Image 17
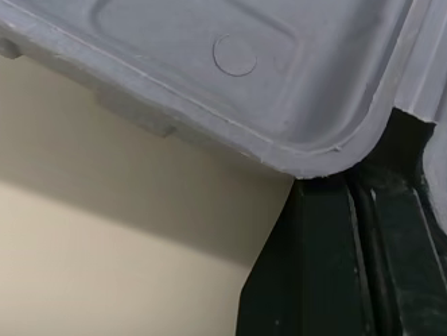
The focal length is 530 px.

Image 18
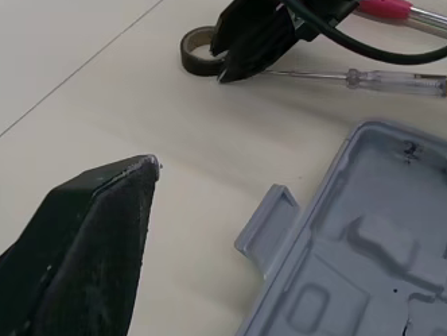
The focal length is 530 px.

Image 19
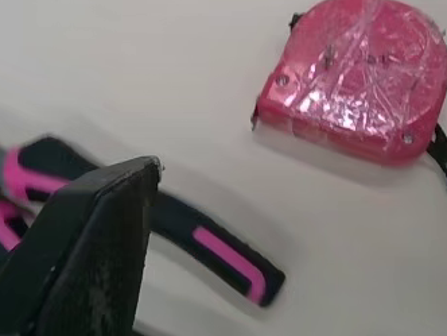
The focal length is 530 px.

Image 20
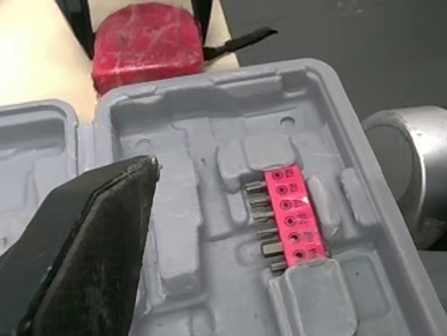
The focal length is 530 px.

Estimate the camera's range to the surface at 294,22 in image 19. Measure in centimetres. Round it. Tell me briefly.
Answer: Estimated at 19 cm.
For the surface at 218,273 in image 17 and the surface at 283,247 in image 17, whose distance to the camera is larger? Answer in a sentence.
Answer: The surface at 218,273 in image 17 sits farther back.
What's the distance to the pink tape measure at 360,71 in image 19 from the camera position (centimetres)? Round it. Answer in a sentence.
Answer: The pink tape measure at 360,71 in image 19 sits about 18 cm away.
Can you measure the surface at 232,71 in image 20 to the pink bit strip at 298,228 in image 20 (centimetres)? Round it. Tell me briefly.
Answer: Around 9 cm.
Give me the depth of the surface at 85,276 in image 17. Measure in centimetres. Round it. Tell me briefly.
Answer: 10 cm, roughly.
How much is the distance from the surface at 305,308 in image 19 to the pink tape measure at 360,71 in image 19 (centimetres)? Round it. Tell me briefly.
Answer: Roughly 8 cm in a straight line.
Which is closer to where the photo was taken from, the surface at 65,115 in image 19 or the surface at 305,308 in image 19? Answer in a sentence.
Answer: The surface at 305,308 in image 19 is closer.
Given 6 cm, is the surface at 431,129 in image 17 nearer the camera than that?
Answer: Nope.
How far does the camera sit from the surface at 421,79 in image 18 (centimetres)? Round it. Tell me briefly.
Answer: 34 cm or so.
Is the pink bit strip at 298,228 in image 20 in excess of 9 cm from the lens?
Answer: Yep.
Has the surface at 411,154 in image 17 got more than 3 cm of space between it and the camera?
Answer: Yep.
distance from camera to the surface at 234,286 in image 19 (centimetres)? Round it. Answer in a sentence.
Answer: I'd estimate 16 cm.
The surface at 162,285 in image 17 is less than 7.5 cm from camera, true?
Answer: Nope.
